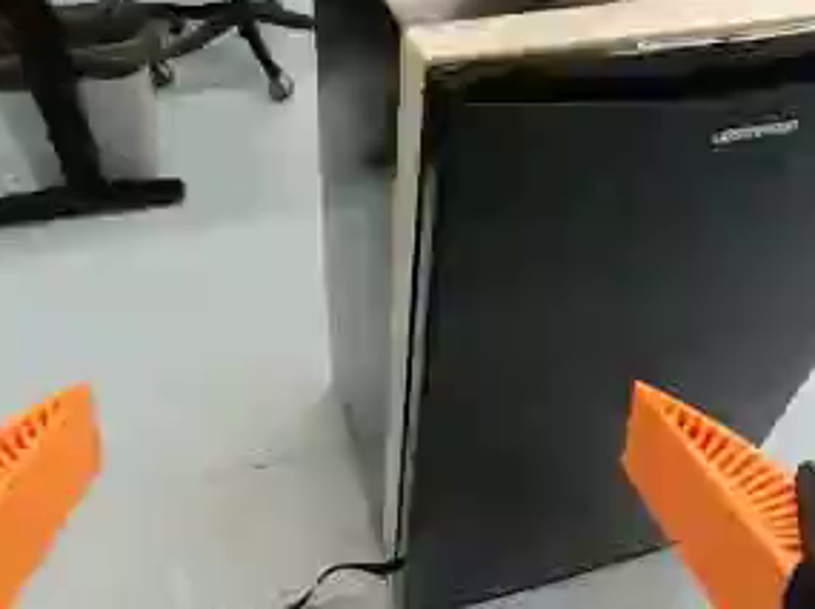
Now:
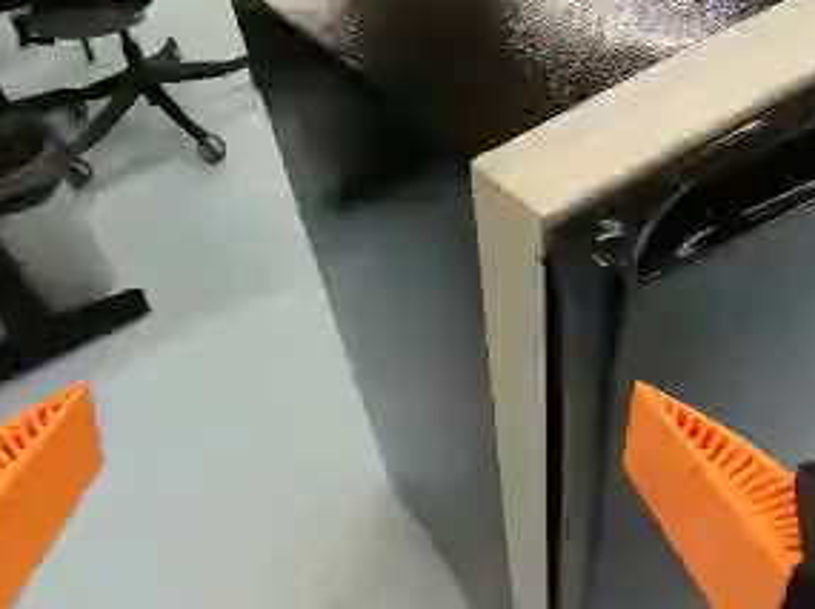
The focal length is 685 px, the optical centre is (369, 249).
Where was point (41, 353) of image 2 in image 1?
[87, 206]
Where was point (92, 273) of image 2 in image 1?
[147, 153]
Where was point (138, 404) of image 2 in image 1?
[150, 268]
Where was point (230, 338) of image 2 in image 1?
[243, 241]
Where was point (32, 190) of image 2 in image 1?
[121, 64]
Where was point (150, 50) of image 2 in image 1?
out of view
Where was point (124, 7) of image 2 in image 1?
out of view
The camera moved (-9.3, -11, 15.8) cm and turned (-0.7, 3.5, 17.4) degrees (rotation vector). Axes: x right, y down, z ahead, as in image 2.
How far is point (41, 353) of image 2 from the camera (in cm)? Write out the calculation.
Match in image 1: (87, 206)
Lens distortion: small
Without the rotation = (87, 206) rotated by (0.7, -3.5, -17.4) degrees = (36, 292)
Parallax in y = 292 - 353 = -61 px
Pixels from centre = 292 - 249 = 43 px
Depth = (focal length * move down - pixels from centre * move ahead) / parallax = (685 * (-11) - 43 * 15.8) / (-61) = (-7535 - 679.4) / (-61) = -8214.4 / (-61) = 134.7 cm
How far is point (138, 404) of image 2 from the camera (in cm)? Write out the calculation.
Match in image 1: (150, 268)
Lens distortion: small
Without the rotation = (150, 268) rotated by (0.7, -3.5, -17.4) degrees = (119, 332)
Parallax in y = 332 - 404 = -72 px
Pixels from centre = 332 - 249 = 83 px
Depth = (focal length * move down - pixels from centre * move ahead) / parallax = (685 * (-11) - 83 * 15.8) / (-72) = (-7535 - 1311.4) / (-72) = -8846.4 / (-72) = 122.9 cm
